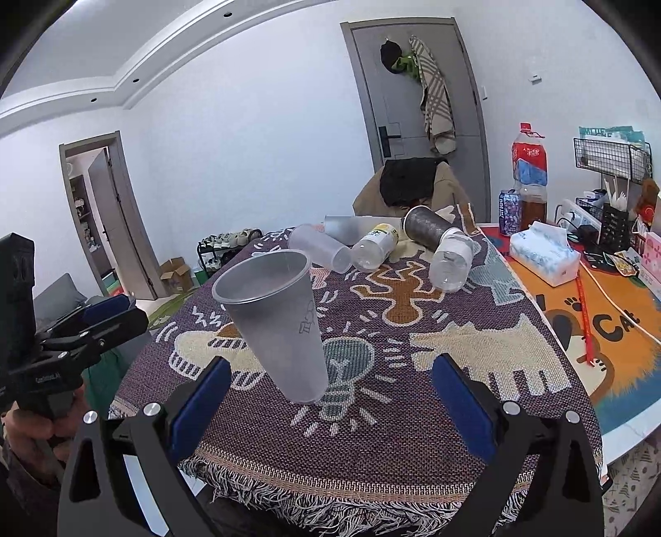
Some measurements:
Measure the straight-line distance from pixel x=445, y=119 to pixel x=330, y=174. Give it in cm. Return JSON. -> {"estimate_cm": 96}
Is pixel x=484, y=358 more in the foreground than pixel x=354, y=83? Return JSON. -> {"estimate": true}
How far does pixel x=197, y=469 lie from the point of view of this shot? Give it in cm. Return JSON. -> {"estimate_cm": 19}
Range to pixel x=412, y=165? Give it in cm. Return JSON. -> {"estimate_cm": 103}
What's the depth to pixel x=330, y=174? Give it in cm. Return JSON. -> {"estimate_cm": 182}
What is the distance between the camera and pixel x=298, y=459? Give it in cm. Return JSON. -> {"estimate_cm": 20}
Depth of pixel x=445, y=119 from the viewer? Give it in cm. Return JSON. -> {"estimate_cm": 130}
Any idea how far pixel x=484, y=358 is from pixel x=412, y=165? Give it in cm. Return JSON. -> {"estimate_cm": 102}
